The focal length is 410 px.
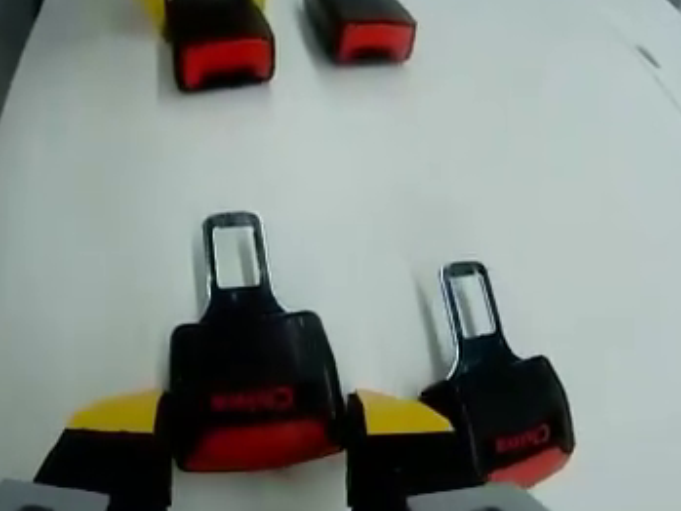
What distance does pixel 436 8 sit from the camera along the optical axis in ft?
0.94

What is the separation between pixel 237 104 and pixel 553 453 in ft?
0.69

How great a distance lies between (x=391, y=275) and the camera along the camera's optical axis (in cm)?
17.1

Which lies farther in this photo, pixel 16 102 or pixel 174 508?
pixel 16 102

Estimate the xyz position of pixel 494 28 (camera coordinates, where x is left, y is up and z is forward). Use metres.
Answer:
(-0.140, 0.182, 0.295)

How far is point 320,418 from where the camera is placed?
116mm

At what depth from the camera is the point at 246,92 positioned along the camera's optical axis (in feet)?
0.67

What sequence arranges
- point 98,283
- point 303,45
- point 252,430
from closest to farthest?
point 252,430 < point 98,283 < point 303,45

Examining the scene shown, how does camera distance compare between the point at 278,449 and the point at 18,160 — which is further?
the point at 18,160

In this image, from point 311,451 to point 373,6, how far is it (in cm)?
21.9

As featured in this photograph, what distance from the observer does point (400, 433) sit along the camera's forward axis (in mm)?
93

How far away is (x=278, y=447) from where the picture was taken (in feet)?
0.36

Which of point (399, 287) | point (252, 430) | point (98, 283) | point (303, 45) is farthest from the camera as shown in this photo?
point (303, 45)

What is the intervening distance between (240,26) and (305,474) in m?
0.20

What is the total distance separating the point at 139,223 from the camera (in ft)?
0.51

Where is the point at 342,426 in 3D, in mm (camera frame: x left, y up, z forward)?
(-3, -51, 118)

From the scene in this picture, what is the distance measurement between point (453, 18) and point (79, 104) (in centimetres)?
28.0

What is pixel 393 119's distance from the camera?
0.715 feet

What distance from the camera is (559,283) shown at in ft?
0.62

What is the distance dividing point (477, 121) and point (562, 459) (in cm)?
18.8

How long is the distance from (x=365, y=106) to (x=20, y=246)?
188 mm

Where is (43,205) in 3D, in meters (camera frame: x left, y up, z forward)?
(0.130, 0.021, 0.149)

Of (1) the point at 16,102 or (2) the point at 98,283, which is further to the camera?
(1) the point at 16,102
